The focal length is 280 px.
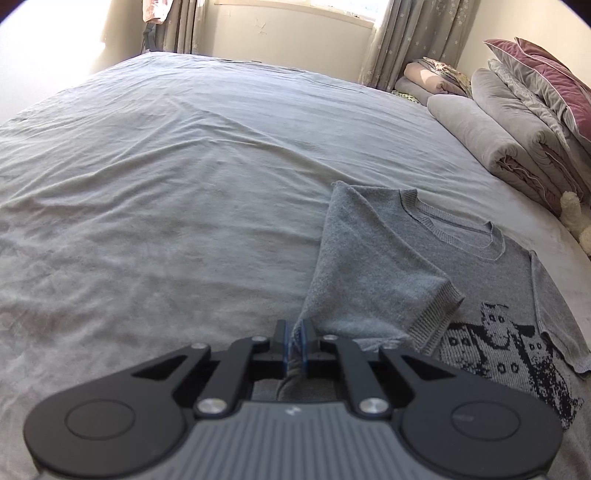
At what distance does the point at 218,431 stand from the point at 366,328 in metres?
0.14

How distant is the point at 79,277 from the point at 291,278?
16.6 centimetres

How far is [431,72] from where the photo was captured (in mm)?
1369

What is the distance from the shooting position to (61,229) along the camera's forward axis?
188 mm

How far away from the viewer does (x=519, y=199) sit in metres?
0.53

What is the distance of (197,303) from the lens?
175 mm

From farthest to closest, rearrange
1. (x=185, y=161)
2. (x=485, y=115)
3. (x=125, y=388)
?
(x=485, y=115) → (x=185, y=161) → (x=125, y=388)

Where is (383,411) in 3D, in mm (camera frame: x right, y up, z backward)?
(22, -37, -58)

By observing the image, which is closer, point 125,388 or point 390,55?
point 125,388

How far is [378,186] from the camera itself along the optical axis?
341mm

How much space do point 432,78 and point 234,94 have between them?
1527 millimetres

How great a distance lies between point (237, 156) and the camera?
32.6 cm

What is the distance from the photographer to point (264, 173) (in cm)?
30.8

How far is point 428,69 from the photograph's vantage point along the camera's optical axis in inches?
55.65

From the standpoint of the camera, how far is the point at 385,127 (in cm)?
58.5

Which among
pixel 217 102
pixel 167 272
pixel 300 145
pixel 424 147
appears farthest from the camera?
pixel 424 147

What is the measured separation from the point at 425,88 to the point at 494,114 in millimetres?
1058

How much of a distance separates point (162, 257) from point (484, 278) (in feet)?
1.05

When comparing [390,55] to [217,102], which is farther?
[390,55]

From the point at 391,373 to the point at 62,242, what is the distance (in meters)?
0.26

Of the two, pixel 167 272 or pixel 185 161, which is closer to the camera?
pixel 167 272

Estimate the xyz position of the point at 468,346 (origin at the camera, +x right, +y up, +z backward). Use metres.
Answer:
(0.143, -0.071, -0.186)

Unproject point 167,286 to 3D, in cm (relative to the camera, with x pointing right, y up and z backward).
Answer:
(-8.8, -1.8, -17.8)
